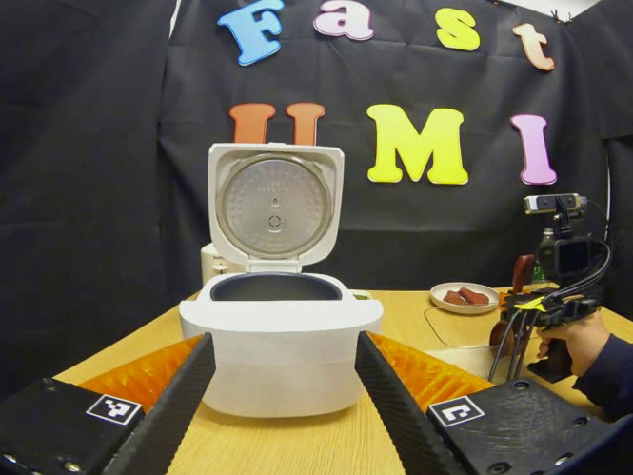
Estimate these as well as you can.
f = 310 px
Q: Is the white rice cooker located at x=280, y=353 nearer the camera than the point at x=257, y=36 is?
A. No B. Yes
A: B. Yes
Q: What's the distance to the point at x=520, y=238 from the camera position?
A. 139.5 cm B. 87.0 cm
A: B. 87.0 cm
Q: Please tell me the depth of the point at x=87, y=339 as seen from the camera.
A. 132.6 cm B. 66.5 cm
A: B. 66.5 cm
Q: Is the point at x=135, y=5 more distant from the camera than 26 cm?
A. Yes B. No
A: A. Yes
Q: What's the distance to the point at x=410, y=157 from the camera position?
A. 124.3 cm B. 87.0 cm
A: B. 87.0 cm
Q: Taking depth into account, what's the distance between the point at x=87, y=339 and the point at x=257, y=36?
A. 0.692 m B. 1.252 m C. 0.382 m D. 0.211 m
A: B. 1.252 m
